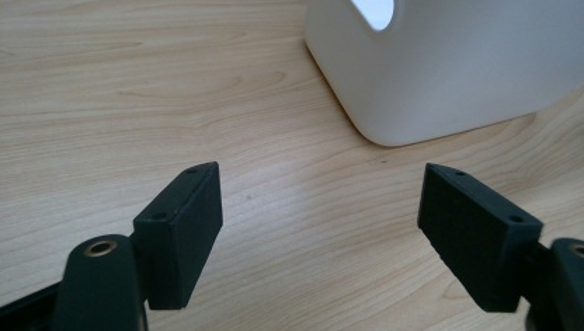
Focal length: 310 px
- What's the depth to the point at 552,234? Reply in plain English.
- In camera coordinates, the point at 552,234 has a depth of 25.2 centimeters.
- Which of the point at 430,156 and the point at 178,232 is at the front, depth-wise? Reply in plain English.
- Of the point at 430,156 and the point at 178,232, the lower depth value goes to the point at 178,232.
- Estimate the distance from the camera to the point at 520,31. Reply in plain English.
- Along the camera's viewing axis, the point at 520,31 is 16.5 centimeters out.
- Give me the depth of the point at 173,25. Reply in plain English.
- The depth of the point at 173,25 is 29.3 centimeters.
